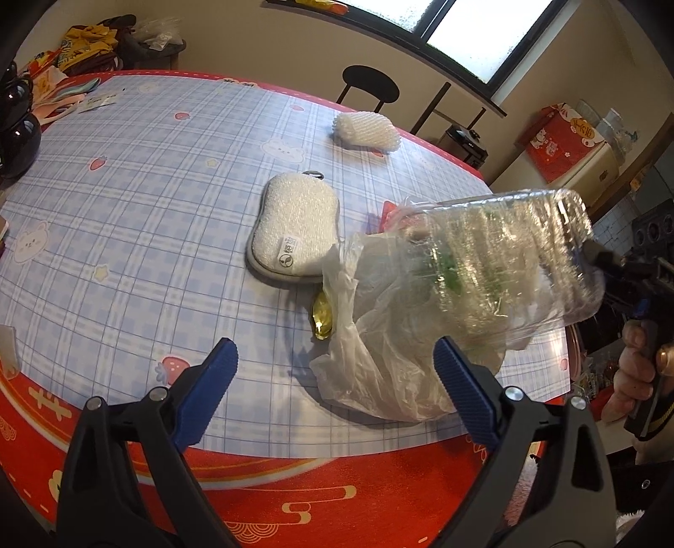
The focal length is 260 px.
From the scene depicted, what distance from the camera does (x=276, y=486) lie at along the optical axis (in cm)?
14.6

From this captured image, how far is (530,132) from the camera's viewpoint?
1.275 meters

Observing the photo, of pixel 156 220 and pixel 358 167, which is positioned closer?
pixel 156 220

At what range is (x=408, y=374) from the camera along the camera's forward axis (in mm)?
164

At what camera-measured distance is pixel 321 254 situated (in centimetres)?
24.1

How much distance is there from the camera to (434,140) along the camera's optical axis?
4.831 ft

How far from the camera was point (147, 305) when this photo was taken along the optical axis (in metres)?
0.177

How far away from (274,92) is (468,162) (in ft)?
3.685

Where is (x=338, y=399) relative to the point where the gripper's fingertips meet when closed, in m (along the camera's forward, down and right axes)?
(0.038, 0.057, 0.001)

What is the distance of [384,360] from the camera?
0.167 meters

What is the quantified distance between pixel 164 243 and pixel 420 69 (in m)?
1.469

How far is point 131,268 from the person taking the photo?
183 mm

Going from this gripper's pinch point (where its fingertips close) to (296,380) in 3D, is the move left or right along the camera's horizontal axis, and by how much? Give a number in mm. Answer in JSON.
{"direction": "left", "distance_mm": 33}

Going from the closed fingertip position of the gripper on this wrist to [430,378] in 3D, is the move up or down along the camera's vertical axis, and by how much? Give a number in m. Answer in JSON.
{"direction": "down", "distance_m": 0.042}

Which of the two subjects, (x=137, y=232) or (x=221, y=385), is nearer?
(x=221, y=385)

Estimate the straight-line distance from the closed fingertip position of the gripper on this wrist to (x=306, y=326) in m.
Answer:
0.104

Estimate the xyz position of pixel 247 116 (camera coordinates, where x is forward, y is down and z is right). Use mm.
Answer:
(364, -260, -152)

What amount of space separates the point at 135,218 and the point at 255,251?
142 millimetres

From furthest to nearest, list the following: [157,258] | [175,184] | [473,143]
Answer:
[473,143] > [175,184] > [157,258]

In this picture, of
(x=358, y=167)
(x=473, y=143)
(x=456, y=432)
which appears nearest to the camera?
(x=456, y=432)

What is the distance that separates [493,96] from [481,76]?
16.4 cm

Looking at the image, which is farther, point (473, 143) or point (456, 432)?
point (473, 143)

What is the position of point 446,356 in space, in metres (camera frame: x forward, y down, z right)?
(0.098, 0.036, 0.046)

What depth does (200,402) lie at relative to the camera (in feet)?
0.233

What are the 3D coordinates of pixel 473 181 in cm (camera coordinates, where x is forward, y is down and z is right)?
(60.2, -24.0, 36.8)

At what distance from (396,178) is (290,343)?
33.7 cm

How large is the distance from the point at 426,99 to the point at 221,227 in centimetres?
149.2
